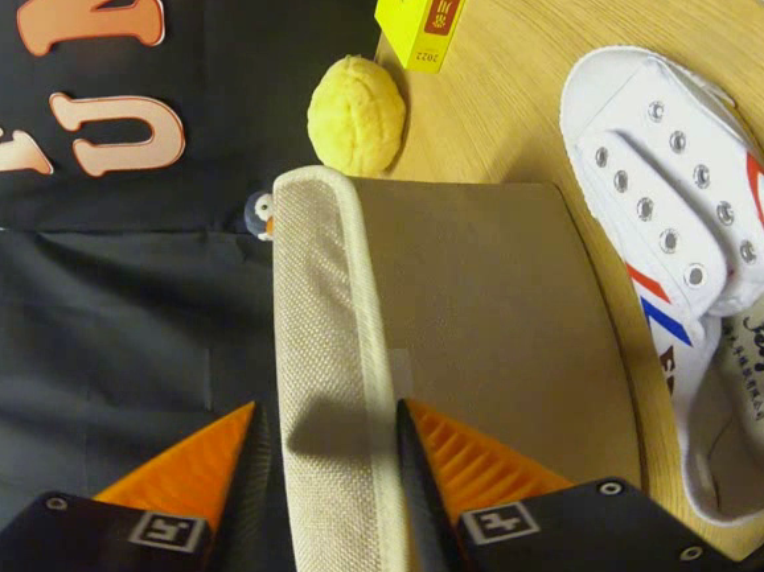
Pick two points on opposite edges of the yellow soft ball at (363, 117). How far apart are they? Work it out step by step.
Actual span ~ 12.1 cm
Endpoints: (308, 108), (402, 124)
Span in the image = sqrt((402 - 308)**2 + (124 - 108)**2) = 95 px
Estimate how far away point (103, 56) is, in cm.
70.5
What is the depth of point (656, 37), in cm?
15.3
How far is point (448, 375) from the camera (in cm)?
15.4
